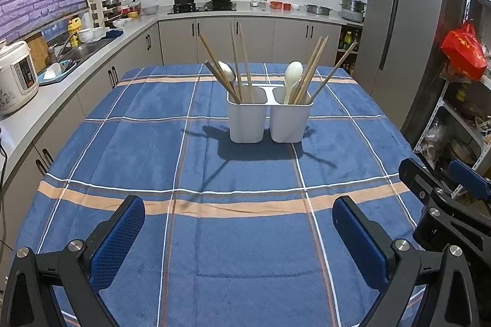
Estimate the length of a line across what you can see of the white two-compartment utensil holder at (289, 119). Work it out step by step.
Physical size ≈ 14.7 cm
Opposite edges: (228, 113), (309, 113)
Apparent size = 309 - 228 = 81 px
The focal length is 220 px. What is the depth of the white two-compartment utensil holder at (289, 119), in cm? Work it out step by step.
Distance = focal length × physical size / apparent size = 220 × 14.7 / 81 = 39.9 cm
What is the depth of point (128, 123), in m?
0.470
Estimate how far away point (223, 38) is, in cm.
212.2
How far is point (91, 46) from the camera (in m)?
1.197
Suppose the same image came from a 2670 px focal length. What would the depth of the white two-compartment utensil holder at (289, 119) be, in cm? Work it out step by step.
Distance = focal length × physical size / apparent size = 2670 × 14.7 / 81 = 484.6 cm
